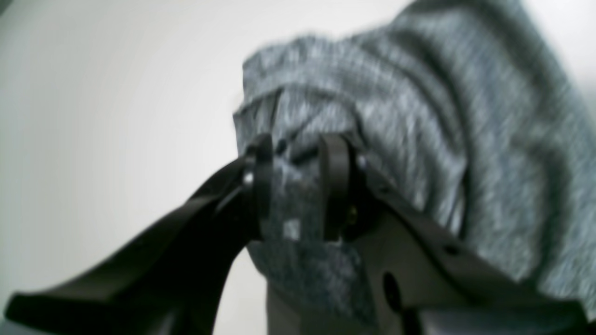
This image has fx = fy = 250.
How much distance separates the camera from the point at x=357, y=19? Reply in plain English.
The point at x=357, y=19 sits about 188 mm away.

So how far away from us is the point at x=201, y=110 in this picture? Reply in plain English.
218 mm, roughly.

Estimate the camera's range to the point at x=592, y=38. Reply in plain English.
Estimated at 142 mm.

